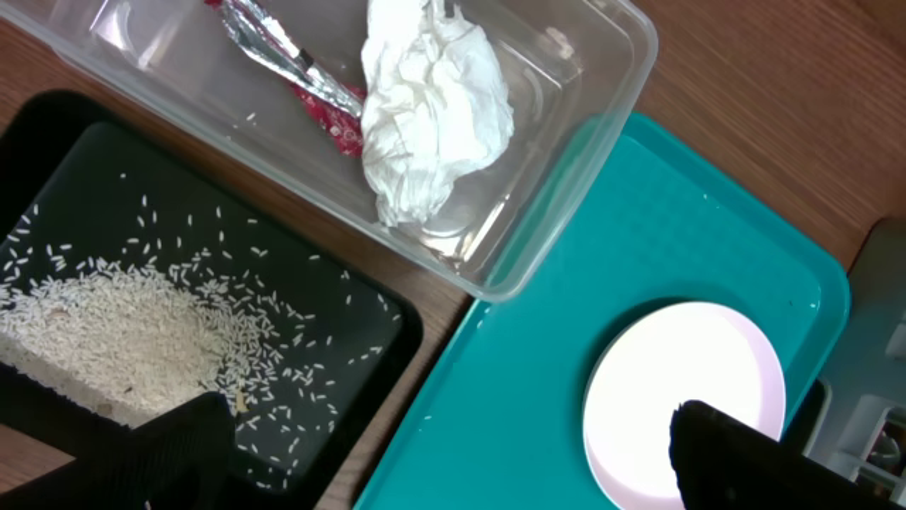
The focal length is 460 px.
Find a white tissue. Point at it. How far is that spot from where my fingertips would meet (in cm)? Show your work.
Where the fingertips would meet: pixel (450, 419), depth ≈ 9.5 cm
White tissue: pixel (439, 112), depth ≈ 29.4 cm
Forward = object depth - fingertip depth = 29.4 - 9.5 = 19.9 cm
Right of the fingertips ≈ -0.9 cm
Down from the fingertips ≈ -12.6 cm
Total distance = sqrt(forward^2 + right^2 + down^2) = sqrt(19.9^2 + (-0.9)^2 + (-12.6)^2) = 23.6 cm
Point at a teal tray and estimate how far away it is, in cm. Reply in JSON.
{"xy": [671, 240], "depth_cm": 38.5}
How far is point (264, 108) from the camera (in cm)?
31.4
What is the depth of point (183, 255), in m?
0.312
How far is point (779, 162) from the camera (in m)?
0.402
